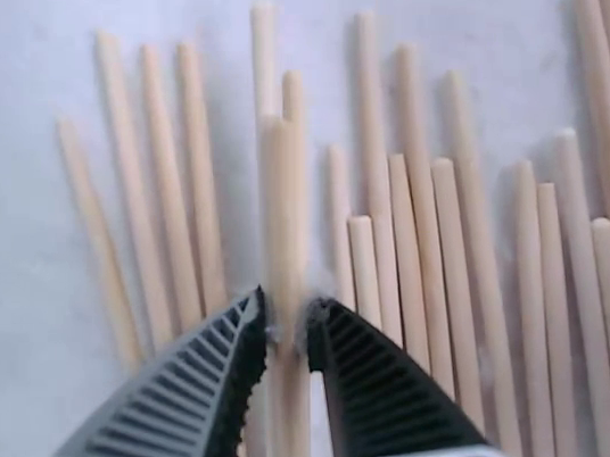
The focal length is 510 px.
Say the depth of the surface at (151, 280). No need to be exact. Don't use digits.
Six inches.
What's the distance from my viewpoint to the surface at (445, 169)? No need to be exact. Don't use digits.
Five inches.
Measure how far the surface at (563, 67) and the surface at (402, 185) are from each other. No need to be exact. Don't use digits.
Two inches.
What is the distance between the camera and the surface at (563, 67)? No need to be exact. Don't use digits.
Five inches.
